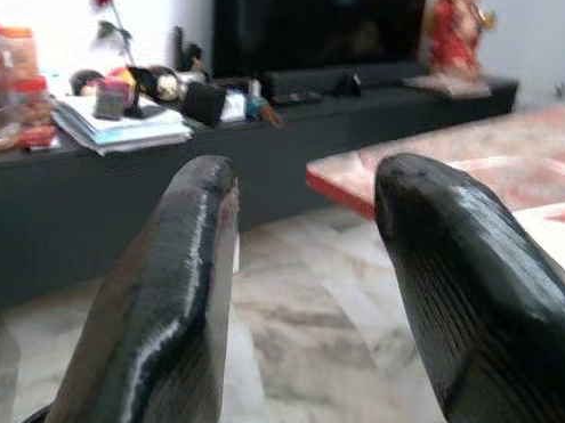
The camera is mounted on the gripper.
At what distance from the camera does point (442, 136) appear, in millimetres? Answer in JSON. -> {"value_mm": 651}
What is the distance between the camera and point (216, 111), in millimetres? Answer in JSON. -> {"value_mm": 1175}
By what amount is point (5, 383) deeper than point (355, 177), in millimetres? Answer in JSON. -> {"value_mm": 580}
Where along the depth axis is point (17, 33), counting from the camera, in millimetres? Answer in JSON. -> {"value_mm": 998}
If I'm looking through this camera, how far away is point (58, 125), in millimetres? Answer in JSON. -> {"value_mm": 1112}
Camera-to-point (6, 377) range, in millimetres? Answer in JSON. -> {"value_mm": 1099}
